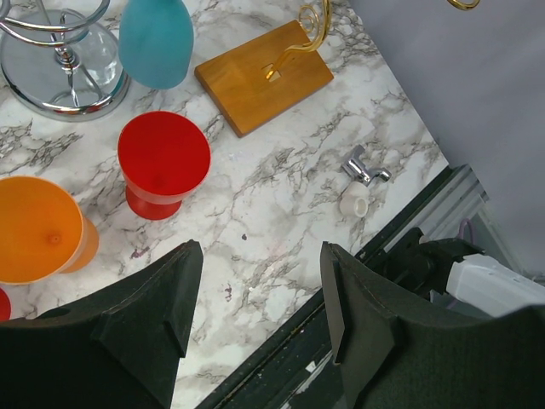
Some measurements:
Question: To land on the red cup @ (163, 151), should the orange cup @ (48, 239) move up or down on screen?
Answer: Up.

Question: Taking the red cup @ (163, 151) as the reference point, is the chrome stand @ (61, 68) to the right or to the left in the picture?
Answer: Left.

Question: Would the fingertips go beyond being level with the orange cup @ (48, 239) if the gripper moved 20 cm the way it points?
Answer: Yes.

Question: Is the orange cup @ (48, 239) right or left of the gripper's fingertips from this viewpoint?
Answer: Left.

